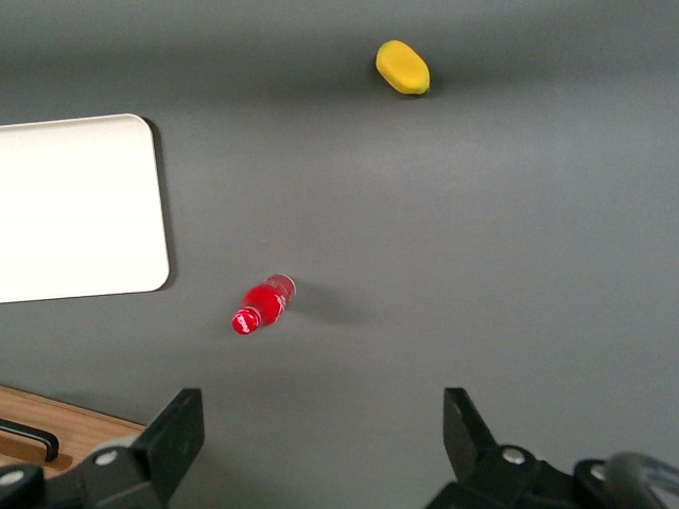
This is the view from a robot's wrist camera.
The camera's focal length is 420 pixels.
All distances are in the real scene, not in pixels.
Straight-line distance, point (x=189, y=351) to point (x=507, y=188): 0.525m.
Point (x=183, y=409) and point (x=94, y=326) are 0.619m apart.
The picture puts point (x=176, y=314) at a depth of 0.634m.
